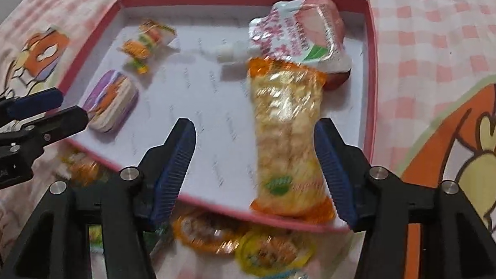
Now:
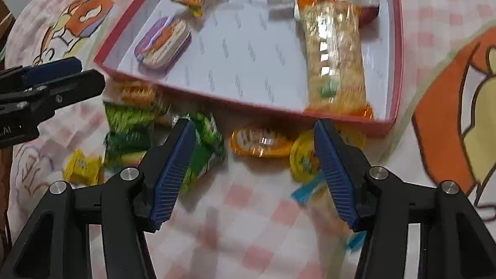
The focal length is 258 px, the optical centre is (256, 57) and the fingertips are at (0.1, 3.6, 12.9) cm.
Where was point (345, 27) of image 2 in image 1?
[303, 105]
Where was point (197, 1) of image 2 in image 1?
[143, 54]
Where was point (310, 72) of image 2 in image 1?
[259, 162]
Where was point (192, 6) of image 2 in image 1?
[138, 59]
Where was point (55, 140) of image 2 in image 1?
[19, 195]
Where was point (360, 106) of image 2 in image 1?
[315, 203]
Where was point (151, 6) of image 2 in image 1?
[102, 50]
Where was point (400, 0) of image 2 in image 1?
[376, 53]
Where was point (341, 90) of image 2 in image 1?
[294, 187]
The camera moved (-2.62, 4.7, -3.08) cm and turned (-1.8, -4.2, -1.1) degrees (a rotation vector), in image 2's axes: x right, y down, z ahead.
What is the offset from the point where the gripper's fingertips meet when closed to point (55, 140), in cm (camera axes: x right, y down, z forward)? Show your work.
In image 1: (19, 195)
Lens distortion: too large to triangulate
Depth by eye ~ 20.9 cm
Right of the camera ~ -22.0 cm
Down from the camera ~ 9.1 cm
From the fingertips = (right, down, depth) - fingertips = (-22.0, 9.1, 20.9) - (0.1, 3.6, 12.9) = (-22.1, 5.5, 8.0) cm
Is that point where the fingertips would close? no
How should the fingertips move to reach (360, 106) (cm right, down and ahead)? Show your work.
In image 1: (315, 203)
Lens distortion: too large to triangulate
Depth by eye ~ 15.5 cm
Right of the camera ~ 6.7 cm
Down from the camera ~ 3.1 cm
From the fingertips = (right, down, depth) - fingertips = (6.7, 3.1, 15.5) - (0.1, 3.6, 12.9) = (6.6, -0.5, 2.6) cm
Is that point where the fingertips would close? no
